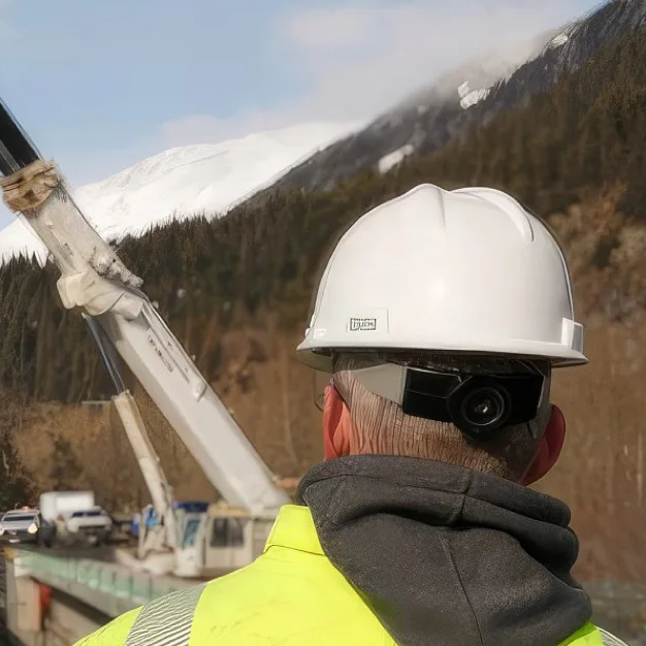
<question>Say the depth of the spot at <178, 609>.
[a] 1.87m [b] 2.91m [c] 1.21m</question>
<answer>c</answer>
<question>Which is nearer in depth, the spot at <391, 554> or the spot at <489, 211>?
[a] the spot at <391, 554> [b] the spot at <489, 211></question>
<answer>a</answer>
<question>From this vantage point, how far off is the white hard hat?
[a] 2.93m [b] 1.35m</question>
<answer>b</answer>
